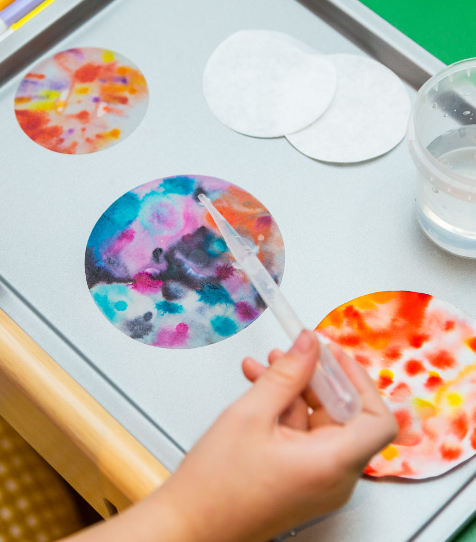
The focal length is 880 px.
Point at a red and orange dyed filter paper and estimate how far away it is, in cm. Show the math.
Location: (81, 100)
Endpoints: (16, 113), (146, 88)
Apparent size = √((146 - 16)² + (113 - 88)²) = 132 px
Physical size ≈ 7.4 cm
Distance from the camera = focal length · physical size / apparent size = 880 · 7.4 / 132 = 49.3 cm
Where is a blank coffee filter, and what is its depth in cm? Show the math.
Location: (267, 83)
Endpoints: (203, 78), (334, 88)
Apparent size = √((334 - 203)² + (88 - 78)²) = 131 px
Physical size ≈ 7.3 cm
Distance from the camera = focal length · physical size / apparent size = 880 · 7.3 / 131 = 49.0 cm
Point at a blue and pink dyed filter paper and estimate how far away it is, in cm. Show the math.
Location: (179, 262)
Endpoints: (88, 286), (280, 234)
Apparent size = √((280 - 88)² + (286 - 234)²) = 199 px
Physical size ≈ 10.0 cm
Distance from the camera = focal length · physical size / apparent size = 880 · 10.0 / 199 = 44.2 cm
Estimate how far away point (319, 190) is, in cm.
46.1
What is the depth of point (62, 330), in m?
0.431
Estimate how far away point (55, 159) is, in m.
0.471
